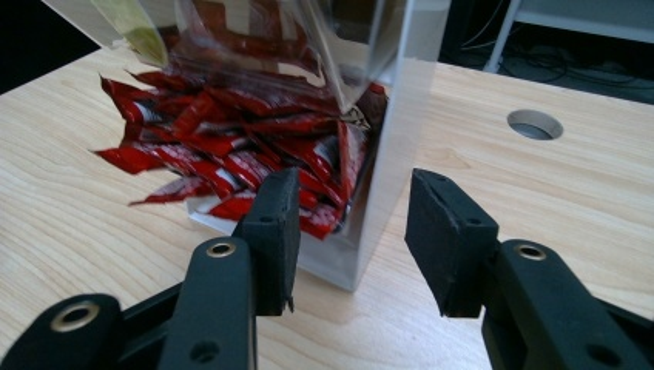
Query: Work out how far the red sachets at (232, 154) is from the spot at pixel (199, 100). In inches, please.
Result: 1.1in
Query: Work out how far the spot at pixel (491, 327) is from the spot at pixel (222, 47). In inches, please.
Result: 4.4in
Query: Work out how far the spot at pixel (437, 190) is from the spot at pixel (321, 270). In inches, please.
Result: 5.5in
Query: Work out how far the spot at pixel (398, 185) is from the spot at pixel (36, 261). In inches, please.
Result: 10.3in
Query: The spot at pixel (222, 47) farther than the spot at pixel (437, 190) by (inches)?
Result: 0.9in
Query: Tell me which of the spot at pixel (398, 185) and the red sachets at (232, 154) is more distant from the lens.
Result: the spot at pixel (398, 185)
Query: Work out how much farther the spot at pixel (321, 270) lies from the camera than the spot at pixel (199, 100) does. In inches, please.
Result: 3.4in
